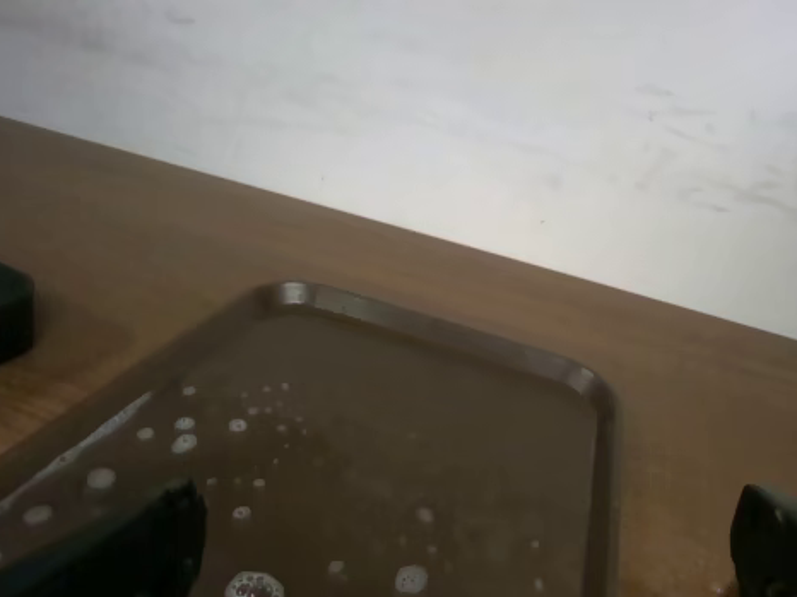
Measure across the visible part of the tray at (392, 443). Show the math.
Actual size ≈ 34.8 cm
Edges: (22, 446), (618, 451)
Apparent size = √((618 - 22)² + (451 - 446)²) = 596 px
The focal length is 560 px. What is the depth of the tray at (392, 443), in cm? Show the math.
Distance from the camera = focal length · actual size / apparent size = 560 · 34.8 / 596 = 32.7 cm
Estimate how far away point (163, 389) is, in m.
0.349
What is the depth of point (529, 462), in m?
0.353
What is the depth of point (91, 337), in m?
0.384
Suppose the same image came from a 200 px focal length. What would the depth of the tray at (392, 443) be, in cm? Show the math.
Distance from the camera = focal length · actual size / apparent size = 200 · 34.8 / 596 = 11.7 cm
